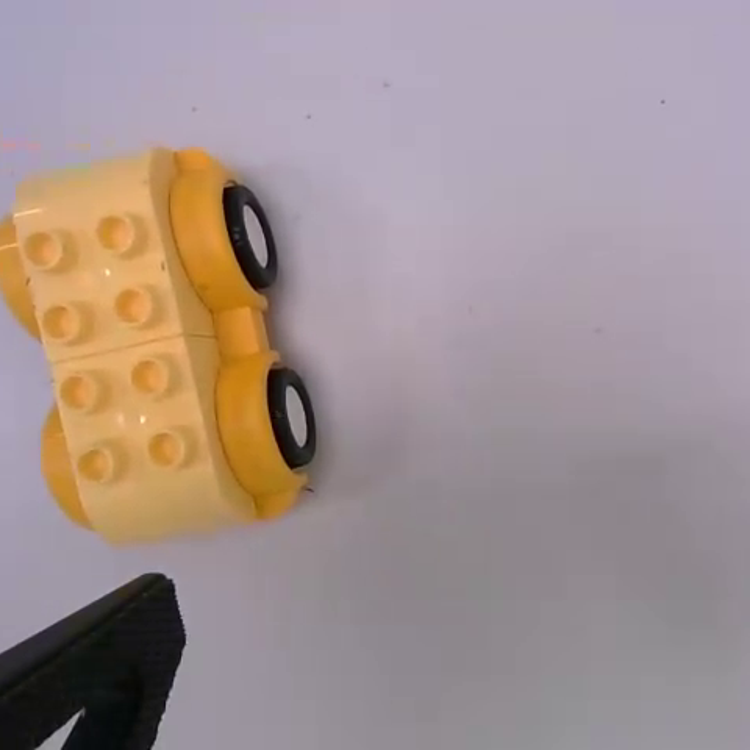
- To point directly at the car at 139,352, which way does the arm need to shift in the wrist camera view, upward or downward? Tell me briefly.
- Should be up.
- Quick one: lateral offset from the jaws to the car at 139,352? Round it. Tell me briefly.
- Roughly 0.07 meters to the left.
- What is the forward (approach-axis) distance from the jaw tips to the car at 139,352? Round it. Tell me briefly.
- 0.05 meters along the approach axis.
